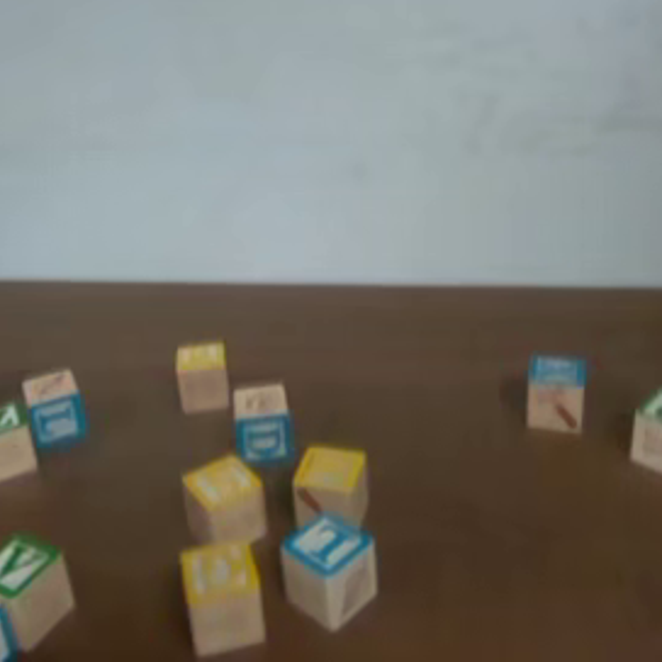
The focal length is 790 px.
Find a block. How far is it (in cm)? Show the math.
Pixel: (220, 578)
Opposite edges: (188, 604), (258, 591)
Apparent size = √((258 - 188)² + (604 - 591)²) = 71 px
Real size ≈ 2.9 cm
Distance from the camera = focal length × real size / apparent size = 790 × 2.9 / 71 = 32.3 cm
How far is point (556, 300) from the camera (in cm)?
61.0
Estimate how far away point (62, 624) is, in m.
0.35
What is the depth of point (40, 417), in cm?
47.4
